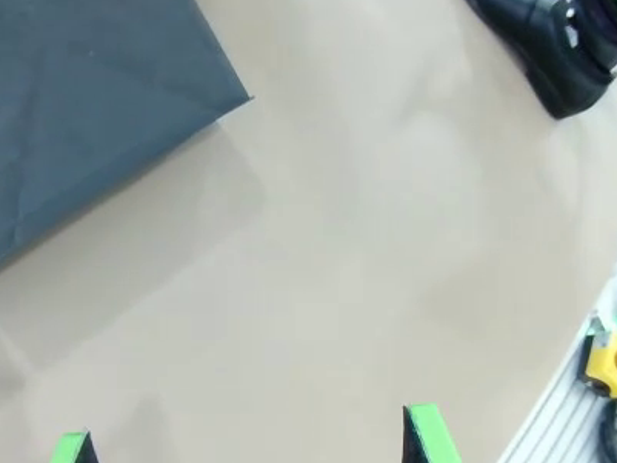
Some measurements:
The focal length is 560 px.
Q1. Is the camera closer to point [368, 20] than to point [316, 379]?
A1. no

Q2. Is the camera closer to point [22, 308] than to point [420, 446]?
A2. no

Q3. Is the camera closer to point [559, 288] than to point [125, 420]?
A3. no

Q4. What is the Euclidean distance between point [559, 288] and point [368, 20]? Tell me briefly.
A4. Around 35.4 centimetres.

